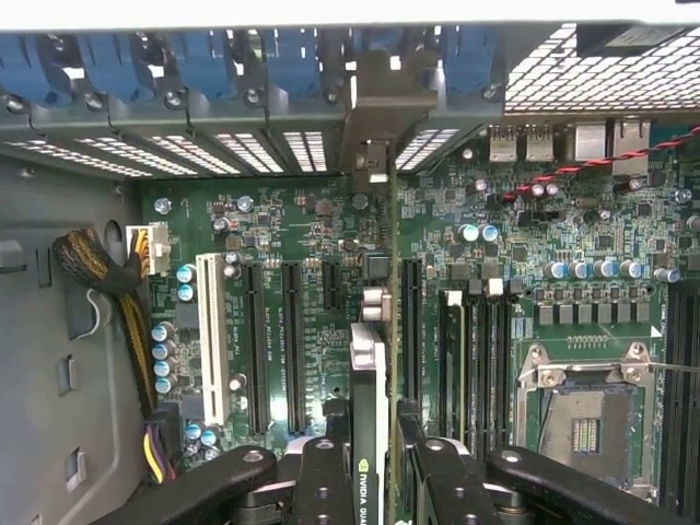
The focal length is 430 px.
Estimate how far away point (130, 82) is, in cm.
9.9
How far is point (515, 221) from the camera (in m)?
0.223
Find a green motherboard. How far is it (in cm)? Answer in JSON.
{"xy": [307, 230], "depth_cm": 22.1}
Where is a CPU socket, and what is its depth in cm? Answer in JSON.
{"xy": [585, 421], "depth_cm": 23.2}
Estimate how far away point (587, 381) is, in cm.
23.0
